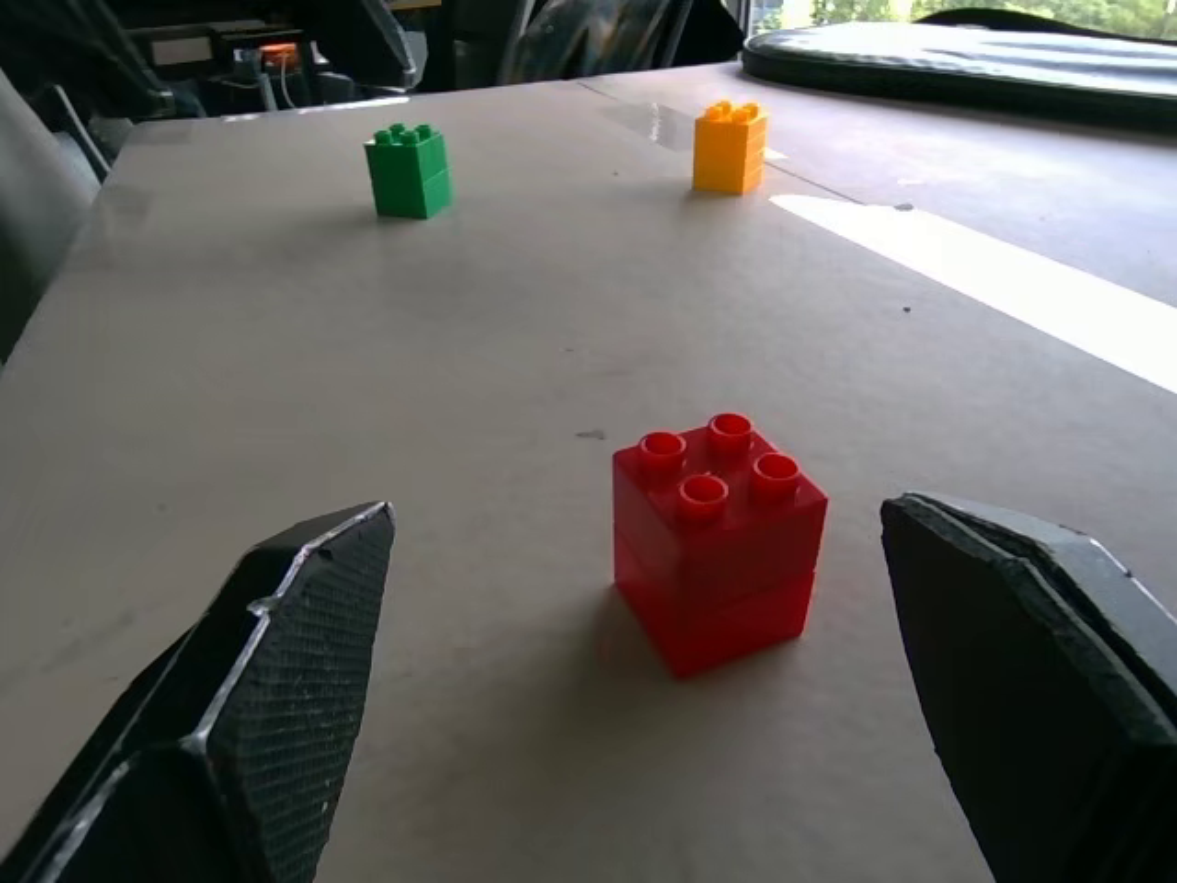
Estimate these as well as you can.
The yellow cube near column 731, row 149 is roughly 38 millimetres across.
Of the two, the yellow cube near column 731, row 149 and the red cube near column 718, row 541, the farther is the yellow cube.
